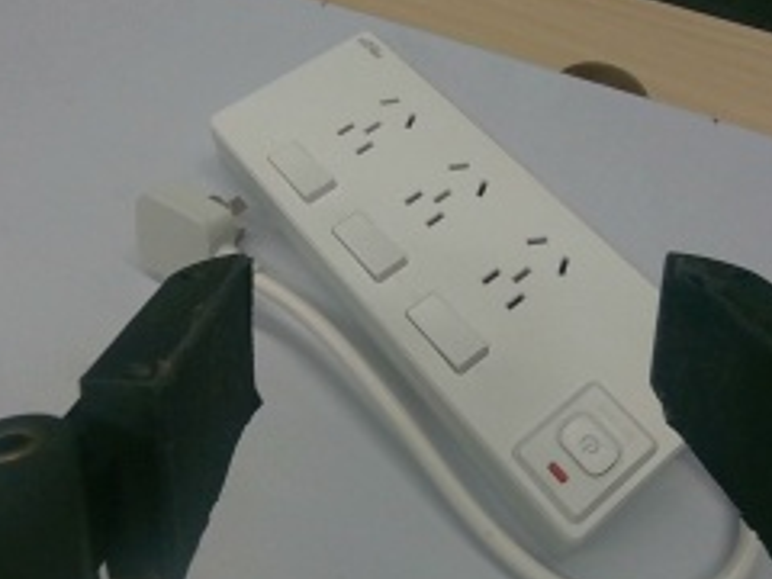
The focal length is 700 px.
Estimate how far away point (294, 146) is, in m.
0.281
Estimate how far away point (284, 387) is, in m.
0.256
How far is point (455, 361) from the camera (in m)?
0.231
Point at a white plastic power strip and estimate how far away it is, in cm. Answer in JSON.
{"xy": [442, 310], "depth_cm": 24.3}
